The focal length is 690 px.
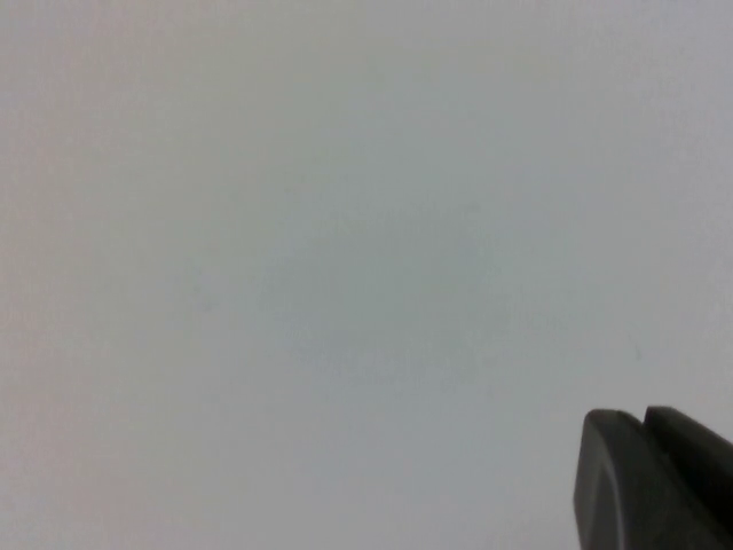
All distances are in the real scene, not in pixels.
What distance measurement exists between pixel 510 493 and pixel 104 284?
29.7cm

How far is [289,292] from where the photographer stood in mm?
439

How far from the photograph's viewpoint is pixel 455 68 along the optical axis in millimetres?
419

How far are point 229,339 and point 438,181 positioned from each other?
0.541 ft

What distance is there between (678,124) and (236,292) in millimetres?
292

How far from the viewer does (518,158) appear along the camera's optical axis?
43.0cm

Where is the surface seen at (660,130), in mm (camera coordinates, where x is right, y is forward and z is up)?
(178, 430, 93)

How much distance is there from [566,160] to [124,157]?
26.9cm

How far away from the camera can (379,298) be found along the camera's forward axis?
17.38 inches

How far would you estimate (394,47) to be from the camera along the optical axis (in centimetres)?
41.6

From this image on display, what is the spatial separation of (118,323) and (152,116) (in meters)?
0.130

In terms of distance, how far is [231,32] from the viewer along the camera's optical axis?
0.410 metres

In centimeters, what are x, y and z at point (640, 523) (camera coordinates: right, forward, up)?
(3.2, 8.2, -2.8)

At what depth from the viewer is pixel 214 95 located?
416mm

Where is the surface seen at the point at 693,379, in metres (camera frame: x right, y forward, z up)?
(0.213, 0.463, -0.065)

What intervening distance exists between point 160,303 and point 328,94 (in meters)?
0.165

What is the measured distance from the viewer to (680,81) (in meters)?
0.425

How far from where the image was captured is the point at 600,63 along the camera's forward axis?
42.2cm
